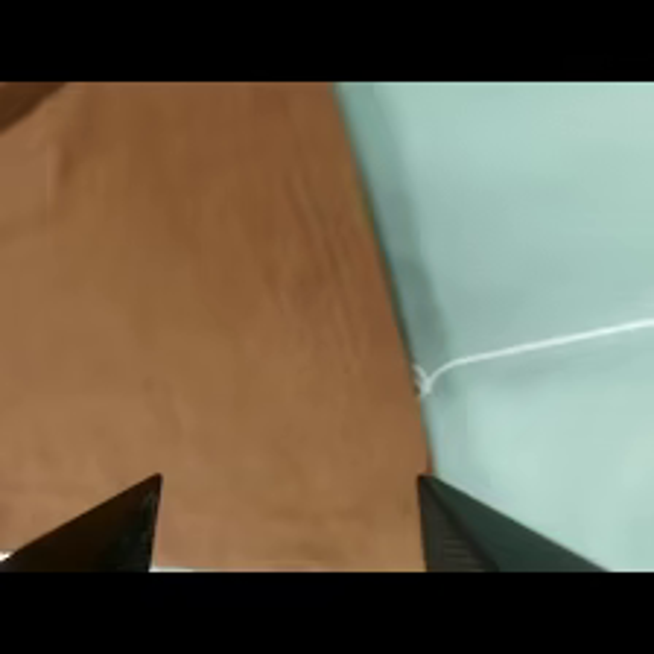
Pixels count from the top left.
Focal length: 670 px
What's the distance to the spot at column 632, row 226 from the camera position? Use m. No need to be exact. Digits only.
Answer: 0.16
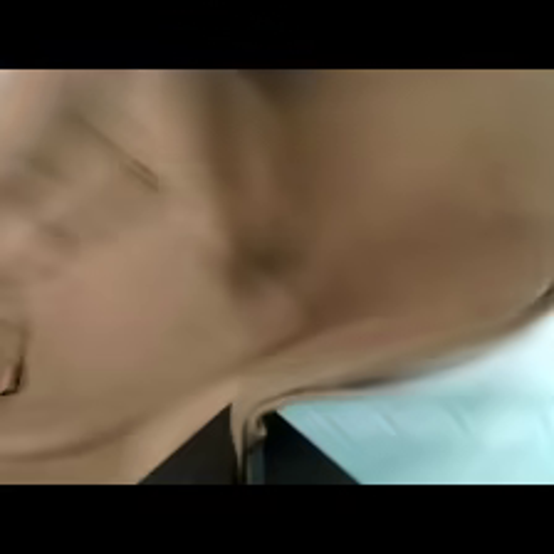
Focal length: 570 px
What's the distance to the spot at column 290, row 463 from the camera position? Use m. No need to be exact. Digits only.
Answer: 0.14
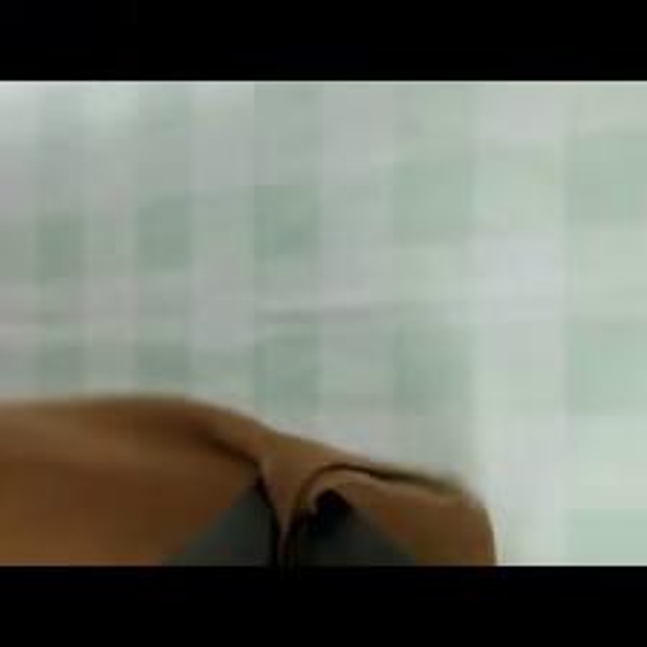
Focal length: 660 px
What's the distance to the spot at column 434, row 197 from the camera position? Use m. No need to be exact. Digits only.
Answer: 0.33
